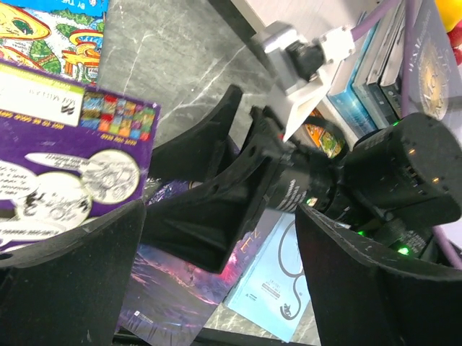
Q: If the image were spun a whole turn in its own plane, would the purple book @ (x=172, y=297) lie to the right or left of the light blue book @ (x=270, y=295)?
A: Left
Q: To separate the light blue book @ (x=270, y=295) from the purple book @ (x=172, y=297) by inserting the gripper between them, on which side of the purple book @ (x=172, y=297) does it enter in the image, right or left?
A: Right
